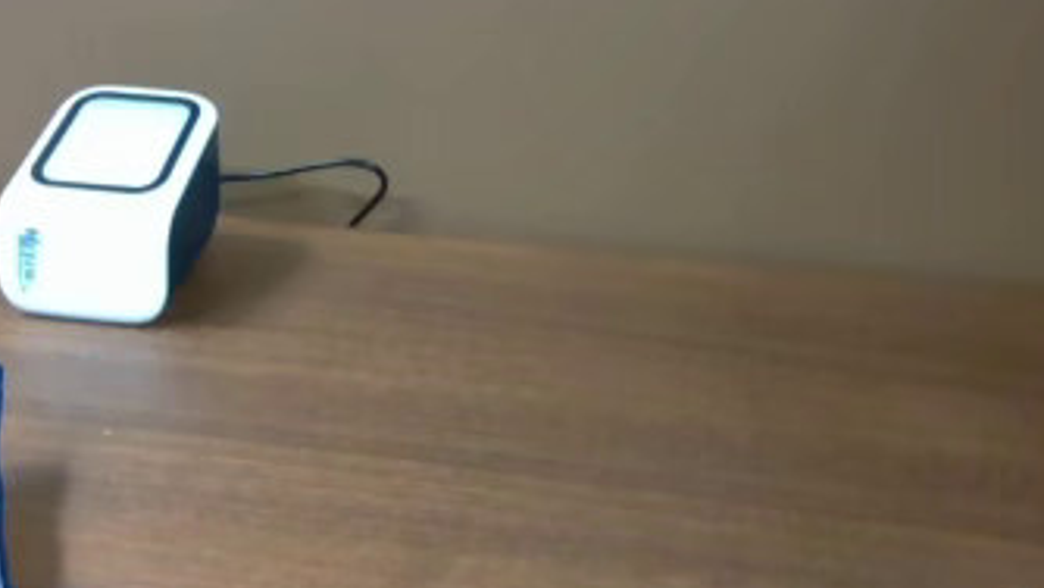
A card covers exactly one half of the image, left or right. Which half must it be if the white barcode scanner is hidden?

left

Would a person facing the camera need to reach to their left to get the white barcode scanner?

no

